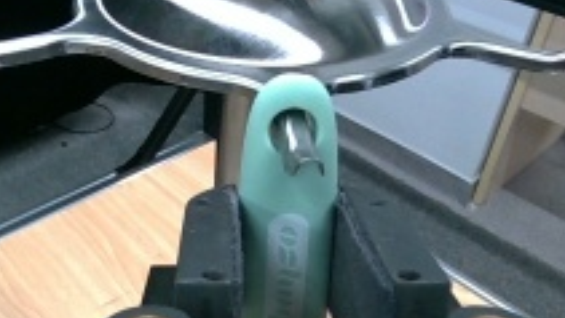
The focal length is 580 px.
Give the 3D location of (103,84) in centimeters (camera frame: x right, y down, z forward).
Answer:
(-58.0, -24.1, 185.5)

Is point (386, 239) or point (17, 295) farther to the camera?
point (17, 295)

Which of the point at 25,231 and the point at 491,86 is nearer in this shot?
the point at 25,231

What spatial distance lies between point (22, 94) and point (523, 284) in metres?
1.437

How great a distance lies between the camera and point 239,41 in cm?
10.7

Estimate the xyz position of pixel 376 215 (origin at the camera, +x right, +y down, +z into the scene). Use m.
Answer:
(0.015, 0.009, 0.094)

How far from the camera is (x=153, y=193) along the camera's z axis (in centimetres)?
68.1

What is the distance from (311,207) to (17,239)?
58.5 centimetres

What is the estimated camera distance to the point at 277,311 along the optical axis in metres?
0.107

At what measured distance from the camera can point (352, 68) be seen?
0.349 ft

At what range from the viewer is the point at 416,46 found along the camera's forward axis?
11.3cm

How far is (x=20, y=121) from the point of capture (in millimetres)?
1664

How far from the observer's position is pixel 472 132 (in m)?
1.615

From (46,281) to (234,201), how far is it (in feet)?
1.711

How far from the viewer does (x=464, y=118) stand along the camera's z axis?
5.302ft

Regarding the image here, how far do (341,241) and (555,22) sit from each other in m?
1.469

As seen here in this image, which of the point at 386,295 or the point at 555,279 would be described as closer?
the point at 386,295

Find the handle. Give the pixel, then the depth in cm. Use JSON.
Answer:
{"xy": [279, 199], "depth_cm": 9.6}
